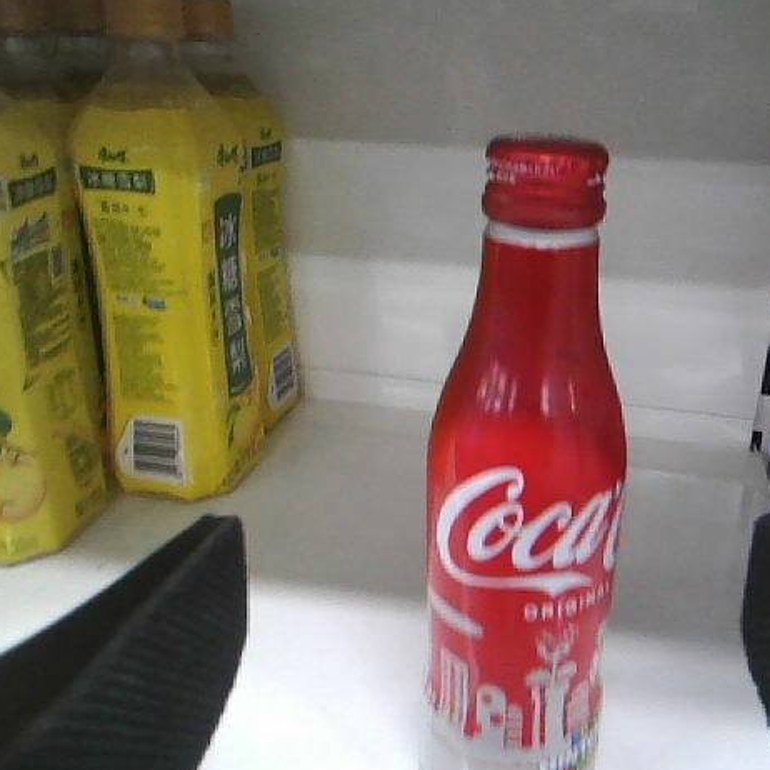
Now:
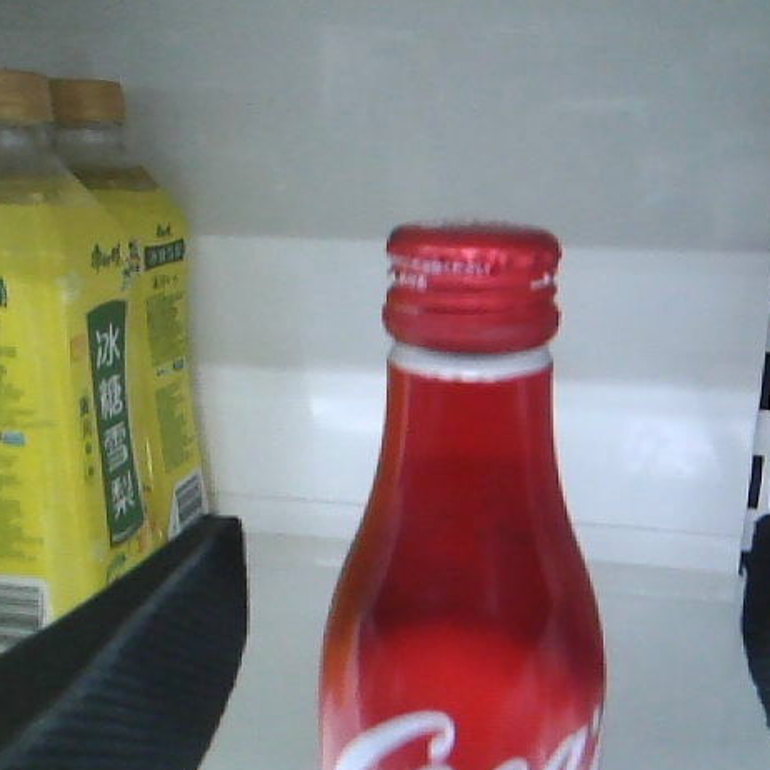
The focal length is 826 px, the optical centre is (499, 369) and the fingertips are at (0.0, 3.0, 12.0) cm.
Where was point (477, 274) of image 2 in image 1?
[550, 173]
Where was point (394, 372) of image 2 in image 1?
[488, 242]
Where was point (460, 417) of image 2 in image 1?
[534, 273]
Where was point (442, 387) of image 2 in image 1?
[522, 252]
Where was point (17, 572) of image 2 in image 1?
[158, 412]
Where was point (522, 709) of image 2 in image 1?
[568, 470]
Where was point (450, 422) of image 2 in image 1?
[527, 277]
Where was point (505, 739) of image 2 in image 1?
[557, 488]
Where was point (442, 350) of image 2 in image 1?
[524, 226]
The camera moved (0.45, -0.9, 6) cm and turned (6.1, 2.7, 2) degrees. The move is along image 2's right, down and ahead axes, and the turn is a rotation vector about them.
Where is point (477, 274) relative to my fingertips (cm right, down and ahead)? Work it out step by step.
Match in image 1: (550, 173)
Lens distortion: small
With the camera's turn undone = (550, 173) rotated by (-6.1, -2.7, -2) degrees = (505, 263)
Disparity in x = 505 - 477 = 28 px
Pixels from centre = 505 - 499 = 6 px
Depth = (focal length × move right - pixels from centre × move ahead) / disparity = (826 × 0.45 - 6 × 6) / 28 = (371.7 - 36) / 28 = 335.7 / 28 = 12.0 cm
Right of the camera = (x - centre x) × depth / focal length = (477 - 499) × 12.0 / 826 = -0.3 cm
Down from the camera = (y - centre y) × depth / focal length = (274 - 369) × 12.0 / 826 = -1.4 cm
Offset = (right, down, depth) - fingertips = (-0.3, -1.4, 12.0) - (0.0, 3.0, 12.0) = (-0.3, -4.4, 0.0) cm
Would the fingertips close on that exact spot? no
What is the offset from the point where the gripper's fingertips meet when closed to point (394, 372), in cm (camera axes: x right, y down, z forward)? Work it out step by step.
Match in image 1: (488, 242)
Lens distortion: small
With the camera's turn undone = (488, 242) rotated by (-6.1, -2.7, -2) degrees = (446, 332)
Disparity in x = 446 - 394 = 52 px
Pixels from centre = 446 - 499 = -53 px
Depth = (focal length × move right - pixels from centre × move ahead) / disparity = (826 × 0.45 - (-53) × 6) / 52 = (371.7 - (-318)) / 52 = 689.7 / 52 = 13.3 cm
Right of the camera = (x - centre x) × depth / focal length = (394 - 499) × 13.3 / 826 = -1.7 cm
Down from the camera = (y - centre y) × depth / focal length = (372 - 369) × 13.3 / 826 = 0.0 cm
Offset = (right, down, depth) - fingertips = (-1.7, 0.0, 13.3) - (0.0, 3.0, 12.0) = (-1.7, -3.0, 1.3) cm
Would the fingertips close on that exact spot? no
